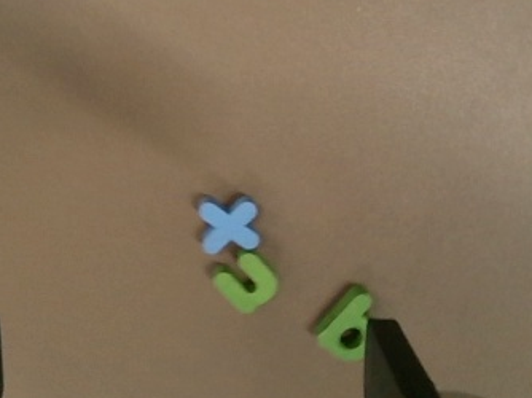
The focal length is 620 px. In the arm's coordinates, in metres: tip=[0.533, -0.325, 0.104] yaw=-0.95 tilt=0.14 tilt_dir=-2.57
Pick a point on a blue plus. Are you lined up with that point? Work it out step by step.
Blue plus: pixel (228, 223)
Going straight down, the gripper lands at: (199, 210)
Gap right in the picture ≈ 0.013 m
Gap up in the picture ≈ -0.006 m
Picture right, in the arm's axes = (cos(yaw), sin(yaw)) = (cos(-0.95), sin(-0.95)) = (0.582, -0.813)
Picture up, in the arm's axes = (-sin(yaw), cos(yaw)) = (0.813, 0.582)
Move = gap right · picture right + gap up · picture up = 0.013 · (0.582, -0.813) + (-0.006) · (0.813, 0.582) = (0.003, -0.014) m
Goal = tip + move = (0.533, -0.325) + (0.003, -0.014) = (0.536, -0.339) m
Length of the move = √(0.003² + (-0.014)²) = 0.014 m
Lined up (within 0.02 m)? 0.014 < 0.02, so yes
